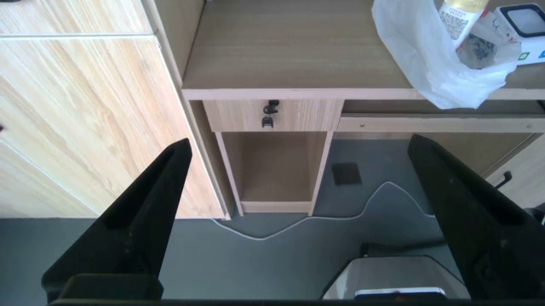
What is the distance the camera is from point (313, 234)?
1119 millimetres

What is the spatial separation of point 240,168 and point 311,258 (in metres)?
0.435

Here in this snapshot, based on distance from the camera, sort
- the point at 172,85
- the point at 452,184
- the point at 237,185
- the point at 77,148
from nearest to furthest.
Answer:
the point at 452,184
the point at 172,85
the point at 77,148
the point at 237,185

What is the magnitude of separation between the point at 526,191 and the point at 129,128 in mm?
1234

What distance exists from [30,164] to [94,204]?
0.253m

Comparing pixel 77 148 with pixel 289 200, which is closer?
pixel 77 148

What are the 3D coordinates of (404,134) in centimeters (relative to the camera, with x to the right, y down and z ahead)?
(64.9, -11.9, 135.3)

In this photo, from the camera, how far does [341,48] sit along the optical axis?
62.1 cm

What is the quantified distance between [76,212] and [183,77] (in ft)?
2.694

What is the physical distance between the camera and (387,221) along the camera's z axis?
3.750ft

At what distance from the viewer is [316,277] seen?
1.028 m

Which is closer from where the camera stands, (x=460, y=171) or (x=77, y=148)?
(x=460, y=171)

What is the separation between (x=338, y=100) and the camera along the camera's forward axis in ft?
1.938

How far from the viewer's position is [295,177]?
111.7 cm

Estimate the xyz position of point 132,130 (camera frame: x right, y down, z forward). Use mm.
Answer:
(-316, -67, 644)

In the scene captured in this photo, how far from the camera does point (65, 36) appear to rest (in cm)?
45.6

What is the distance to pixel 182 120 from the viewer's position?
616 millimetres
